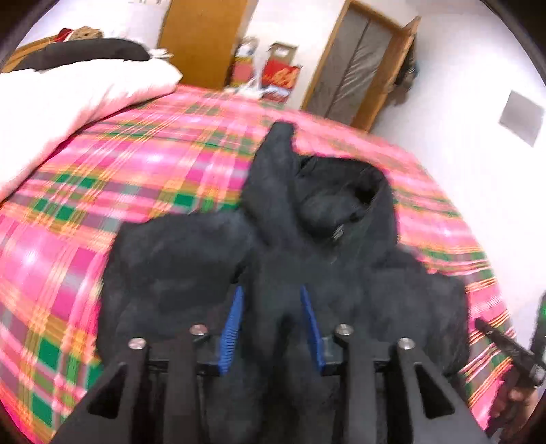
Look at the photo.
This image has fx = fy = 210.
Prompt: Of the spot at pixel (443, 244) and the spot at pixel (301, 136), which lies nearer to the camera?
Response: the spot at pixel (443, 244)

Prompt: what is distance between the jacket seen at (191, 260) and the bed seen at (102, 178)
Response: ~27.6cm

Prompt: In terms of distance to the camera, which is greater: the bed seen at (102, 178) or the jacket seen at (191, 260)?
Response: the bed

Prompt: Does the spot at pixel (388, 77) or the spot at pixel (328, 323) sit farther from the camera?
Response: the spot at pixel (388, 77)

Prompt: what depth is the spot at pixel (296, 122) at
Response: ~75.0cm

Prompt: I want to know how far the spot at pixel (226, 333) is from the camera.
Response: ~7.6cm

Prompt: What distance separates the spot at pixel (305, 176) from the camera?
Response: ~31.4cm

